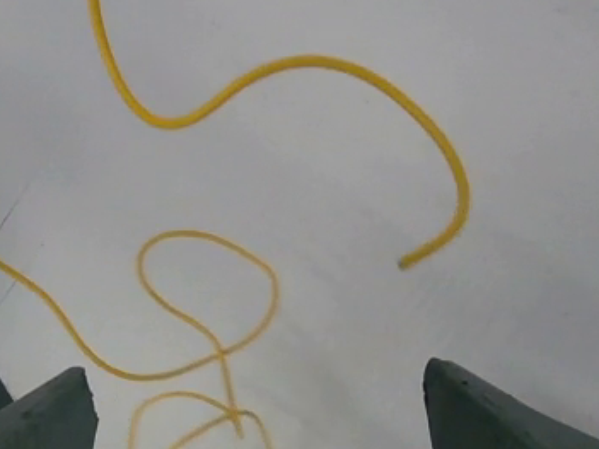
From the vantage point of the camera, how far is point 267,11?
350 mm

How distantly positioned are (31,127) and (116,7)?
0.091 metres

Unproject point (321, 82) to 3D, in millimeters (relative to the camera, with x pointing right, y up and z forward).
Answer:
(10, 65, 319)

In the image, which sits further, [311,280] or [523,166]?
[311,280]

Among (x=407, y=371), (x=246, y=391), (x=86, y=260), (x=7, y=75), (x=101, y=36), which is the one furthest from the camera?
(x=7, y=75)

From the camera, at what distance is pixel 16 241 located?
39.5 centimetres

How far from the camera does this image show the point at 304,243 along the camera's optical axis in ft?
0.968

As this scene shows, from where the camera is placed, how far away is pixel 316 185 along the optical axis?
302 millimetres

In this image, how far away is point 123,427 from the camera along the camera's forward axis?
311 millimetres

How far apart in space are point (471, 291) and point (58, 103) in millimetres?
284

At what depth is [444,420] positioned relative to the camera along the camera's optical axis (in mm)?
135

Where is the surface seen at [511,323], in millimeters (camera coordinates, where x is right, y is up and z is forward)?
(77, -36, 242)

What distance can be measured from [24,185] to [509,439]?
37.1 cm

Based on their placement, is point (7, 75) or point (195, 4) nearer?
point (195, 4)

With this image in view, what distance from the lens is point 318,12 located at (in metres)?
0.333

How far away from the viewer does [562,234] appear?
0.245 metres

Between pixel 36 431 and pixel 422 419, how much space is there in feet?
0.560

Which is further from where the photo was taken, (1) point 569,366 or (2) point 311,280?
(2) point 311,280

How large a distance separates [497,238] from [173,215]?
0.530ft

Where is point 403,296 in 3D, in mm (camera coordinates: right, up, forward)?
(41, -29, 265)

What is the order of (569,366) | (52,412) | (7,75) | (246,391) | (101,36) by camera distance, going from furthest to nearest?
(7,75)
(101,36)
(246,391)
(569,366)
(52,412)

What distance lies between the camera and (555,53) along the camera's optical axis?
269 mm
